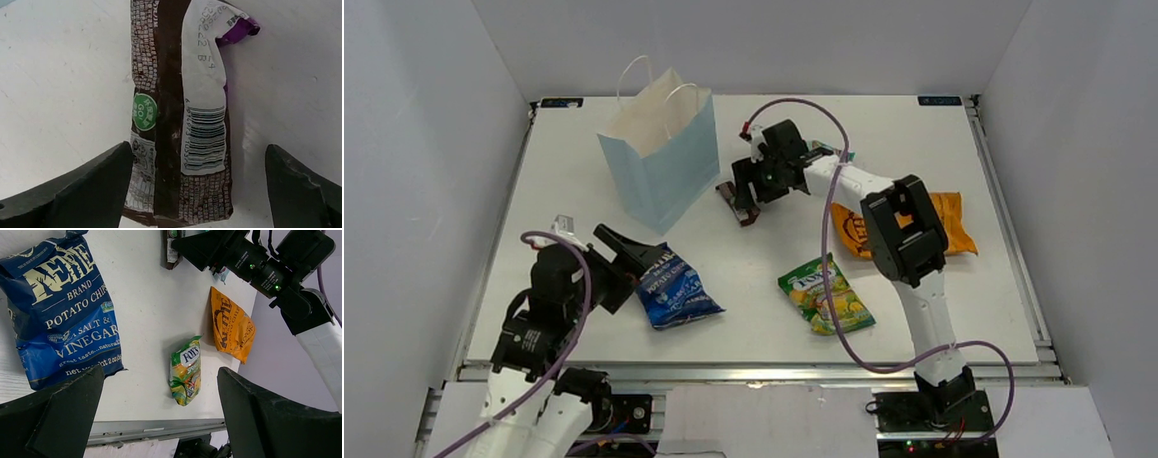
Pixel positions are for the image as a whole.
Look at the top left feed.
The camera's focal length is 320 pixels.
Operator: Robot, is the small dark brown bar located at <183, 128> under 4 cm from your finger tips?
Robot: yes
